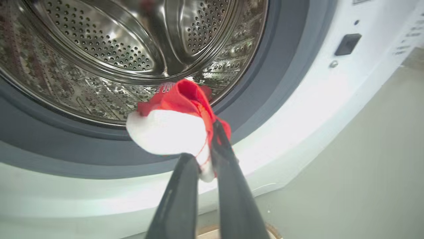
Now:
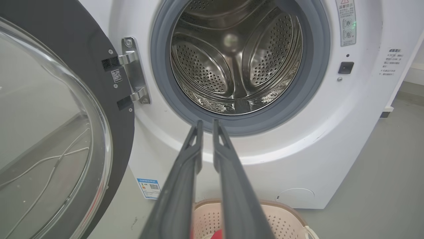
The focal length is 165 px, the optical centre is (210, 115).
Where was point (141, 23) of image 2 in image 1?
out of view
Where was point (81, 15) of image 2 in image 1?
out of view
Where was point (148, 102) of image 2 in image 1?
out of view
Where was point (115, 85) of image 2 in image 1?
out of view
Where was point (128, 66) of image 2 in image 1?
out of view
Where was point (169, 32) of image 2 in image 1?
out of view
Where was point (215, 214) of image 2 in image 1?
out of view
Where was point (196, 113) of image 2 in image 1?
[95, 155]
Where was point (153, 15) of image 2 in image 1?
out of view
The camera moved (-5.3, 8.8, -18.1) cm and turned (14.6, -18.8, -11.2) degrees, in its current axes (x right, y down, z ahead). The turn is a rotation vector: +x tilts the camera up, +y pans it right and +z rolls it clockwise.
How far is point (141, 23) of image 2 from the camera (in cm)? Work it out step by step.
Match in image 1: out of view, so can't triangulate
Depth ≈ 29.8 cm
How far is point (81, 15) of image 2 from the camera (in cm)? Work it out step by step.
Match in image 1: out of view, so can't triangulate
Depth ≈ 22.2 cm
